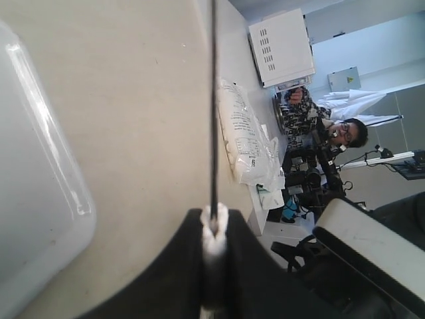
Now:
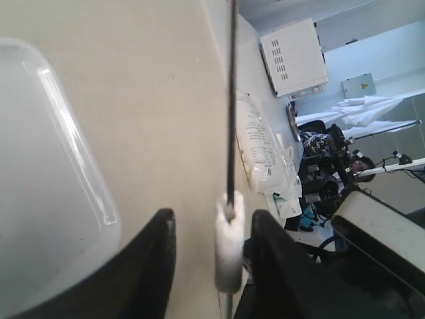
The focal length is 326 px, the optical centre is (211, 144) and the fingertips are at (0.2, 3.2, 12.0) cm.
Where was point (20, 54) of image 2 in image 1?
out of view
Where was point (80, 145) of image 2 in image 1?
[53, 130]
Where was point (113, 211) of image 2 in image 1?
[87, 200]
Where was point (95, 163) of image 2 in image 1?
[70, 150]
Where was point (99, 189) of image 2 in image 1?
[72, 176]
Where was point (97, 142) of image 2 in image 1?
[72, 128]
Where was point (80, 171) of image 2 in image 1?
[52, 158]
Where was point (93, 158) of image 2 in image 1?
[68, 144]
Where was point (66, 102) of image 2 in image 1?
[38, 83]
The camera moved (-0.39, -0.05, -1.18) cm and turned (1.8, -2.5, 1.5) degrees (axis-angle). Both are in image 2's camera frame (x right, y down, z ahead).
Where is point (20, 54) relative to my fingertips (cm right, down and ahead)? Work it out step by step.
Match in image 1: out of view, so can't triangulate
Depth ≈ 26.4 cm
Right of the camera ≈ -15.2 cm
Down from the camera ≈ -7.2 cm
Offset = (right, down, depth) - fingertips = (-15.2, -7.2, 26.4) - (0.2, 3.2, 12.0) = (-15.4, -10.4, 14.4) cm
Would the fingertips close on that exact spot? no
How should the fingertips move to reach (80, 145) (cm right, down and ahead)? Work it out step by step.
Match in image 1: (53, 130)
Lens distortion: small
Corrected for the turn = (53, 130) rotated by (-1.8, 2.5, -1.5) degrees = (70, 144)
Parallax in x = 70 - 80 = -10 px
Pixels from centre = 70 - 211 = -141 px
Depth = (focal length × move right - pixels from centre × move ahead) / parallax = (326 × (-0.39) - (-141) × (-1.18)) / (-10) = (-127.14 - 166.38) / (-10) = -293.52 / (-10) = 29.4 cm
Right of the camera ≈ -11.6 cm
Down from the camera ≈ 0.1 cm
Offset = (right, down, depth) - fingertips = (-11.6, 0.1, 29.4) - (0.2, 3.2, 12.0) = (-11.8, -3.1, 17.4) cm
Would the fingertips close on that exact spot? no
